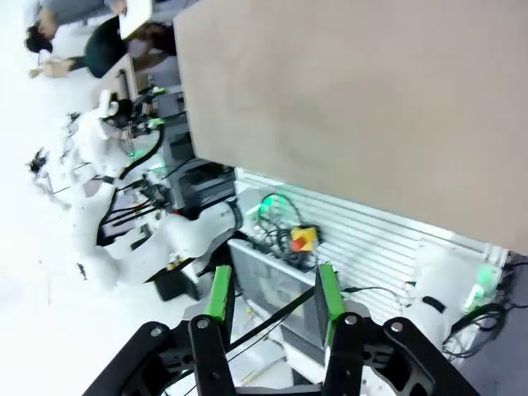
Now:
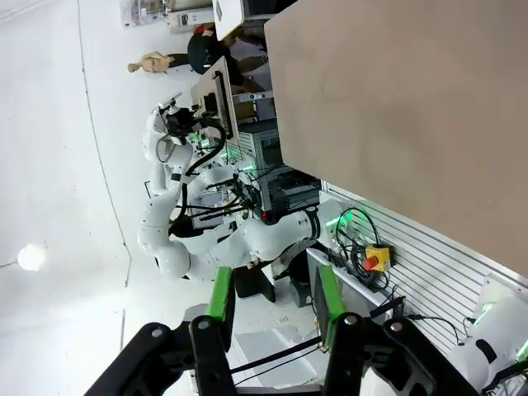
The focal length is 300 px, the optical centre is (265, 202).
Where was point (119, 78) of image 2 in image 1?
[20, 84]
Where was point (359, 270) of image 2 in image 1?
[285, 253]
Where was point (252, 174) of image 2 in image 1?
[161, 172]
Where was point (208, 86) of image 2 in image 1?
[110, 86]
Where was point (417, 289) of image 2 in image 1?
[349, 263]
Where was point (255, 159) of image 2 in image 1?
[163, 156]
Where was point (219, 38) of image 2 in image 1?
[123, 36]
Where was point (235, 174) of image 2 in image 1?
[144, 174]
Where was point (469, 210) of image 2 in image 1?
[398, 180]
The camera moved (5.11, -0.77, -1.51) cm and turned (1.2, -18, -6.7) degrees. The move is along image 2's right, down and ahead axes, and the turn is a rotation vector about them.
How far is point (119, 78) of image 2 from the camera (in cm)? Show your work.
Same point in image 1: (20, 84)
Lens distortion: too large to triangulate
Estimated depth ≈ 383.7 cm
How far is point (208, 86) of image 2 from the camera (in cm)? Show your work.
Same point in image 1: (110, 86)
Lens distortion: too large to triangulate
Estimated depth ≈ 218.9 cm
